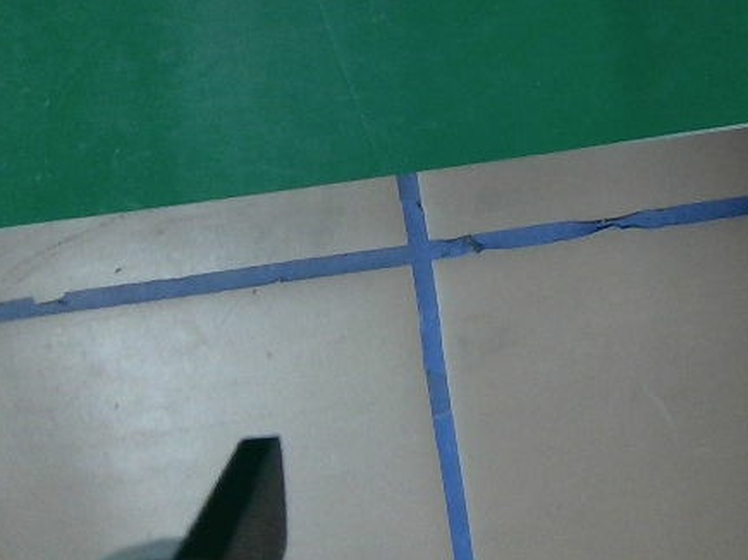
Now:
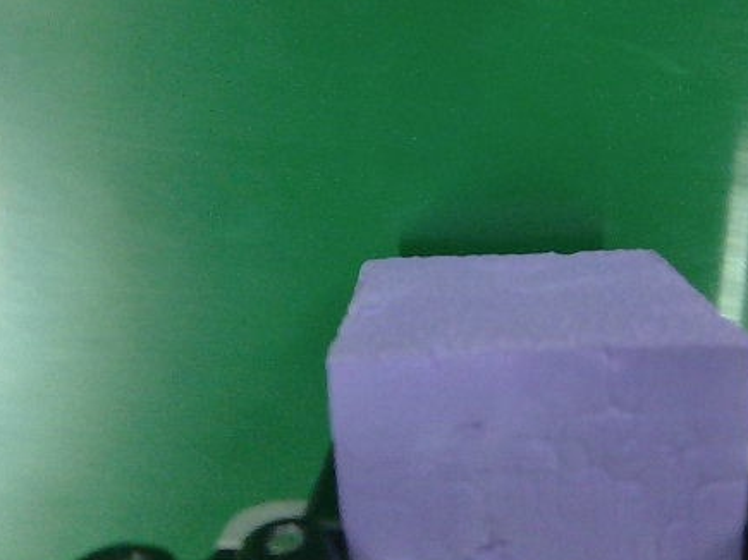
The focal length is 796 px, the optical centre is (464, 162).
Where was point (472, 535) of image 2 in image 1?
out of view
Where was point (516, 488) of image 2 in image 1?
out of view
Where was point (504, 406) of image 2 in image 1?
out of view
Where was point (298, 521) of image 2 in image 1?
on the gripper
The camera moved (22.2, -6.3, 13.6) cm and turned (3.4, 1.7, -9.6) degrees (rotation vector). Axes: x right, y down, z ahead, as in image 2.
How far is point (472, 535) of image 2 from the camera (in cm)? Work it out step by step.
Match in image 1: out of view, so can't triangulate
Estimated depth ~ 11.5 cm
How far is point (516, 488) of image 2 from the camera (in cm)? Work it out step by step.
Match in image 1: out of view, so can't triangulate
Estimated depth ~ 11.4 cm
